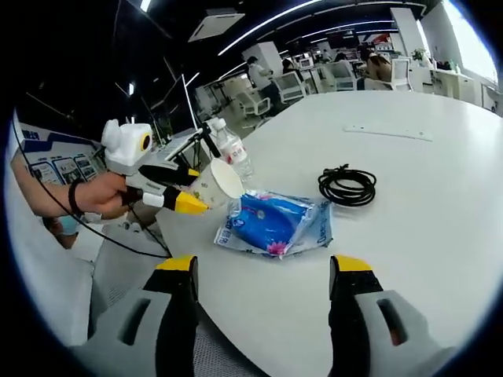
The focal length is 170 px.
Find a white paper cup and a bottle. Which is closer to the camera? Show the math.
White paper cup: pixel (218, 184), depth ≈ 21.7 cm
Bottle: pixel (229, 144), depth ≈ 38.5 cm
Depths: 21.7 < 38.5
Answer: white paper cup
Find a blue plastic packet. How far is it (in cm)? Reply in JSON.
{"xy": [269, 220], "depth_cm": 27.0}
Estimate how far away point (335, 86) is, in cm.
227.6
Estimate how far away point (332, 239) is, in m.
0.19
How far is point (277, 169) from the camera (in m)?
0.43
